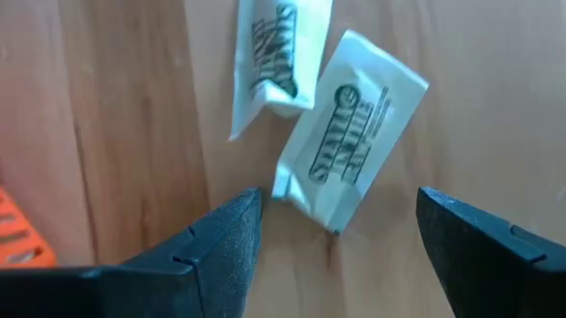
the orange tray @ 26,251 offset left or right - left 109 millimetres
